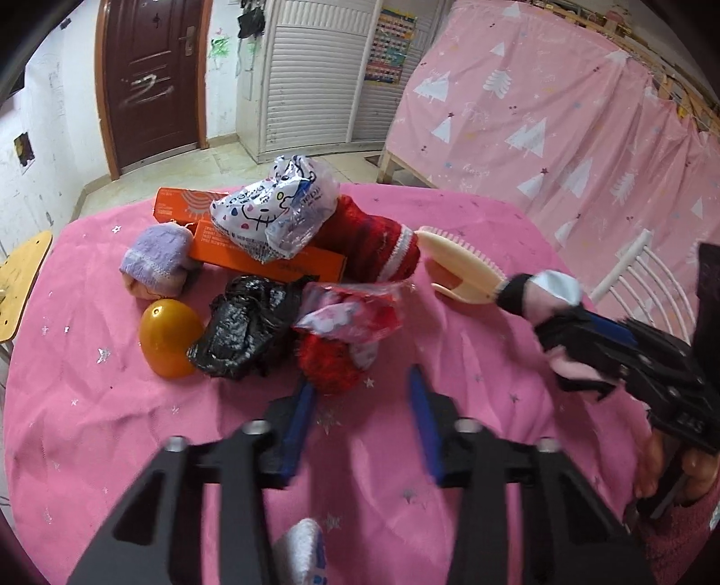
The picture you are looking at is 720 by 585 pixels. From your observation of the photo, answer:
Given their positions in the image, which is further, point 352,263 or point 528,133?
point 528,133

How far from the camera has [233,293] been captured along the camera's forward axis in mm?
122

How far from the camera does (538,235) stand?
302 millimetres

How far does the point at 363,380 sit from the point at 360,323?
0.162ft

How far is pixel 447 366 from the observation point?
0.16 metres

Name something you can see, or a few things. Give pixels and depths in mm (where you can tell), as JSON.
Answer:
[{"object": "white printed bag", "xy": [279, 212], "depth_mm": 112}, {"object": "pink tablecloth", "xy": [113, 405]}, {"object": "wooden stool", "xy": [23, 279]}, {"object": "orange box", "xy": [270, 261]}, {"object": "cream brush", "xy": [464, 270], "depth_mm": 167}, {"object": "red sock", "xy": [374, 243], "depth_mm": 136}]

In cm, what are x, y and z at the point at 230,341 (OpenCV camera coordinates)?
(-5.5, 1.4, 10.6)

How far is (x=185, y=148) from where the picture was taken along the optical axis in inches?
66.28

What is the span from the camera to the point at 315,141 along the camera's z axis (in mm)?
1810

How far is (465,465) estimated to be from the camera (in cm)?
6.4

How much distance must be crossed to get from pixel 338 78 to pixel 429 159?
945 mm

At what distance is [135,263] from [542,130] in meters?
1.47

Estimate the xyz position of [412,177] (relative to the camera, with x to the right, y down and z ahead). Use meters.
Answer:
(0.326, -0.839, 1.624)

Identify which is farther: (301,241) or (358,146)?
(358,146)

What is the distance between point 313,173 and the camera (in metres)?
0.11

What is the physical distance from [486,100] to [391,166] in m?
0.80

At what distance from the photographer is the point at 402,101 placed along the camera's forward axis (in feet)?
4.30

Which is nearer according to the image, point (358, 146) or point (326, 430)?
point (326, 430)
